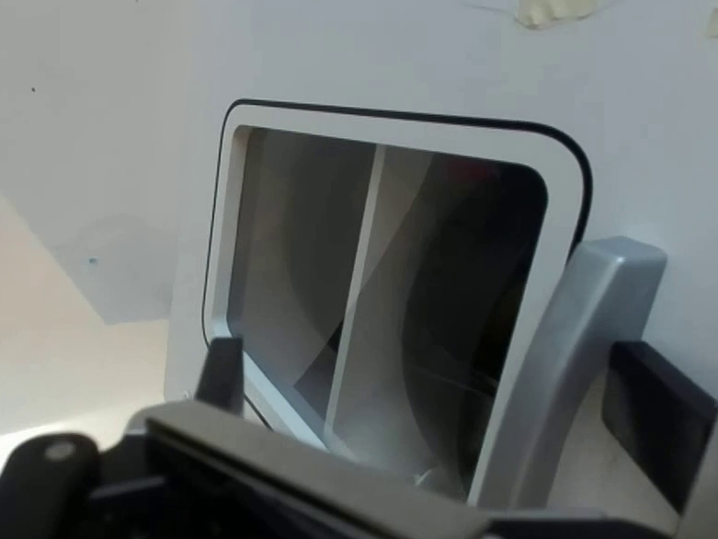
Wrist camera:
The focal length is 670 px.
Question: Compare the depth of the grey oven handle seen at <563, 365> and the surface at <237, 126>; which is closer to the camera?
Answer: the grey oven handle seen at <563, 365>

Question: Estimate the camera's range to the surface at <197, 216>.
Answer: 36.0 centimetres

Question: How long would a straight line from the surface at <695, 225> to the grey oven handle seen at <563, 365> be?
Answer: 4.3 centimetres

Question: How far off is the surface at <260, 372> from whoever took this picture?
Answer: 33.1 centimetres

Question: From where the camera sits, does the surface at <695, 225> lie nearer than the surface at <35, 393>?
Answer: yes

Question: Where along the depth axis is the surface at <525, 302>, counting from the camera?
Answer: 19.3 centimetres

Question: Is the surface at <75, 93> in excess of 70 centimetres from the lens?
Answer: no

